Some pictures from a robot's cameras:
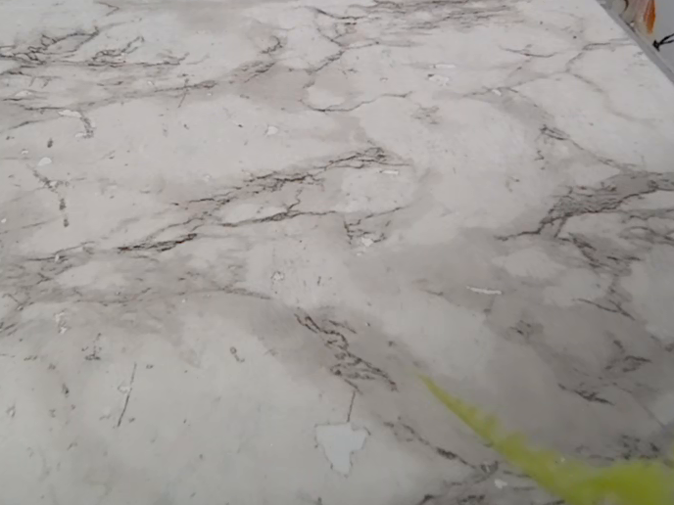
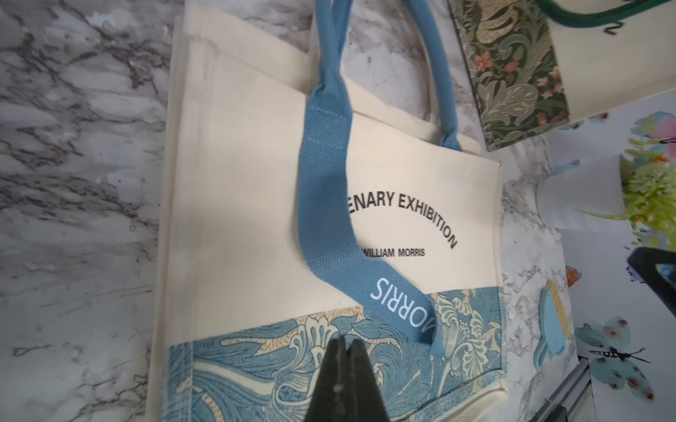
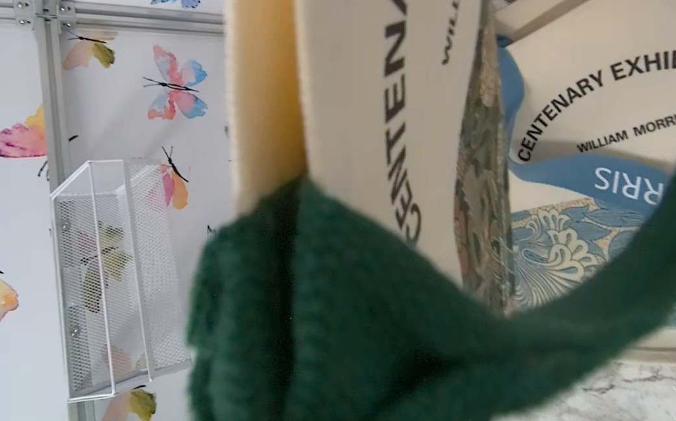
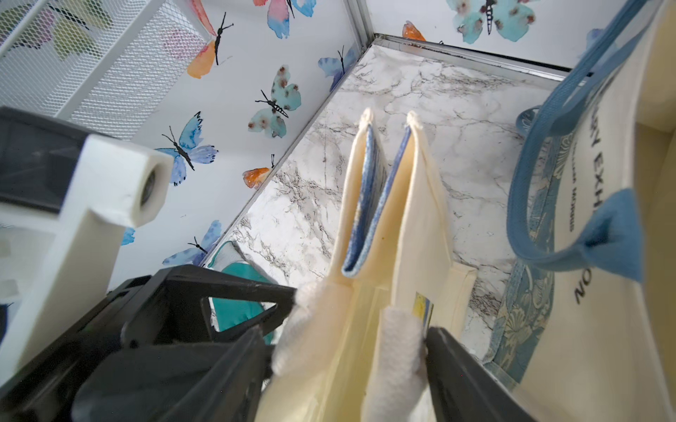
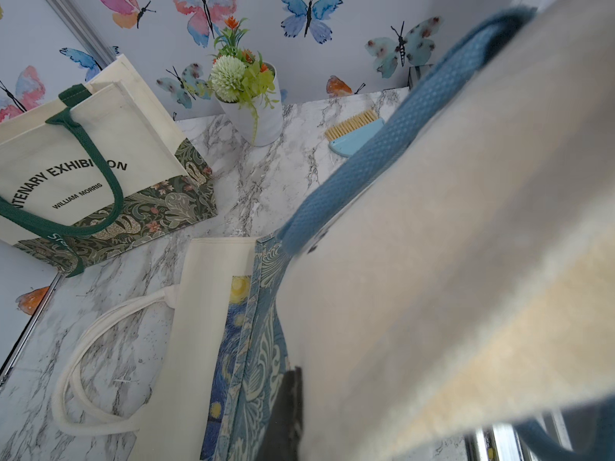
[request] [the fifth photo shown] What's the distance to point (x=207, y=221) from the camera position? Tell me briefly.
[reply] Around 50.8 cm.
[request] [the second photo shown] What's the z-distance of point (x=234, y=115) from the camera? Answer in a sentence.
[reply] It's about 14.3 cm away.
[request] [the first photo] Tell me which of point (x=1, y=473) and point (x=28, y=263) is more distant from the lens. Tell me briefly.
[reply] Farther: point (x=28, y=263)
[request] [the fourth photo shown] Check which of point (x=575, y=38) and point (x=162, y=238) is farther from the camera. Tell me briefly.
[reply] Point (x=162, y=238), by depth.
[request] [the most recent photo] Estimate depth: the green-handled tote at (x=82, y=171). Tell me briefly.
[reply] Maybe 37.9 cm.
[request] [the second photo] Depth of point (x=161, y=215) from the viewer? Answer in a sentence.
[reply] I'd say 13.6 cm.
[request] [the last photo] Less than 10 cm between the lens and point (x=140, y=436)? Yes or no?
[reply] No.
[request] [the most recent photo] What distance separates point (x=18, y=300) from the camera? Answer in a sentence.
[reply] The camera is 47.6 cm from point (x=18, y=300).
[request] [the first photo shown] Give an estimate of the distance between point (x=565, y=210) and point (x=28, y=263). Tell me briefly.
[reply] Around 21.9 cm, point to point.
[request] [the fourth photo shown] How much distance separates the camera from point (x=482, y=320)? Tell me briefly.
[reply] 29.8 cm from the camera.
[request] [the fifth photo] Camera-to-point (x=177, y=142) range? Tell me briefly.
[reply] 44.1 cm from the camera.
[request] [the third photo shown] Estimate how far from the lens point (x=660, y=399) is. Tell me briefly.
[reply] Depth: 40.5 cm.
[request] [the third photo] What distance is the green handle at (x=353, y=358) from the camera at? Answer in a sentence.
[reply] It's roughly 6.1 cm from the lens.
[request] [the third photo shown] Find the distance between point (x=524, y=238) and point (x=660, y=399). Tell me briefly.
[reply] Approximately 15.0 cm.
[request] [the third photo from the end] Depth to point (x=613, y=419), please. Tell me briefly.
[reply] Maybe 43.9 cm.
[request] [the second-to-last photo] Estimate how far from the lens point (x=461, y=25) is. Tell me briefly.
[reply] Depth: 42.4 cm.
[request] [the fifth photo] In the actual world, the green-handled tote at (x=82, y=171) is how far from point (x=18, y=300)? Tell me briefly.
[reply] Just about 31.2 cm.
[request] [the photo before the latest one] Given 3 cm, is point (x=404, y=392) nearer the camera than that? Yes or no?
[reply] No.
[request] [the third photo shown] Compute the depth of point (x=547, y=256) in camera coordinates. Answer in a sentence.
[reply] Its depth is about 43.3 cm.
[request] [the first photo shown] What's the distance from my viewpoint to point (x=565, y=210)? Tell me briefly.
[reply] About 28.9 cm.
